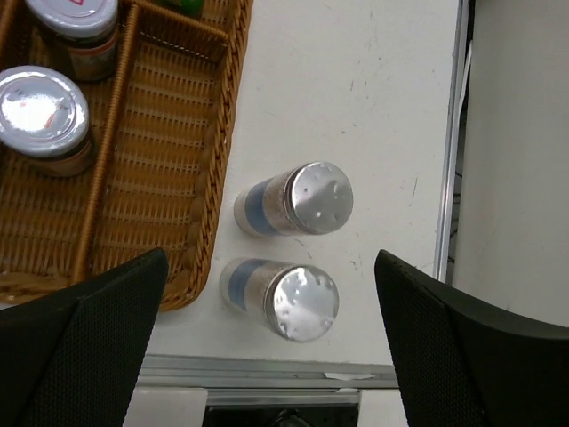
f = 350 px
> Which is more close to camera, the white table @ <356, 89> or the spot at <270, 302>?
spot at <270, 302>
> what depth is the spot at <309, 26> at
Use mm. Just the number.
454
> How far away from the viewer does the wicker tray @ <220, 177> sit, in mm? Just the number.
328
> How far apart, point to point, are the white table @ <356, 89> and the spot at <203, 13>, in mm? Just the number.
218
